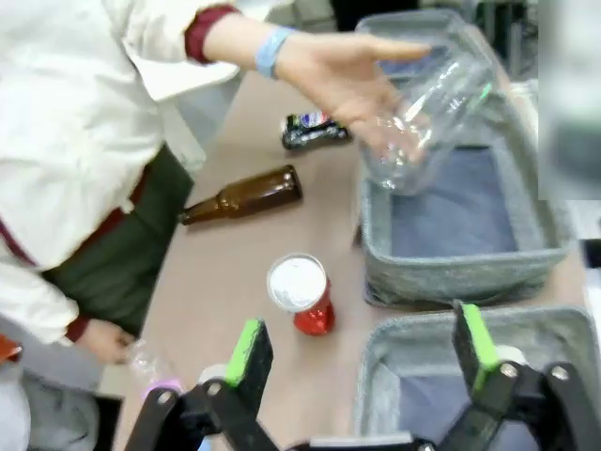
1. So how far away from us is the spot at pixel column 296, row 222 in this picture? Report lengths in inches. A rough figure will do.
That's 19in.
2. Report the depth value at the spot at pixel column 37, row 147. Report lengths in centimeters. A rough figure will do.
The camera is 33cm from the spot at pixel column 37, row 147.
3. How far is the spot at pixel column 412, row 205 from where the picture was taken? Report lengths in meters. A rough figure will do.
The spot at pixel column 412, row 205 sits about 0.43m away.
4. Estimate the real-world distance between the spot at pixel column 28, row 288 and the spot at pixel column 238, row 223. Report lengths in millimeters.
I'd say 362mm.
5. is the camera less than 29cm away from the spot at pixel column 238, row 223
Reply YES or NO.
NO
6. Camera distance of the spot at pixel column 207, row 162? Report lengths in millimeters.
Close to 626mm.
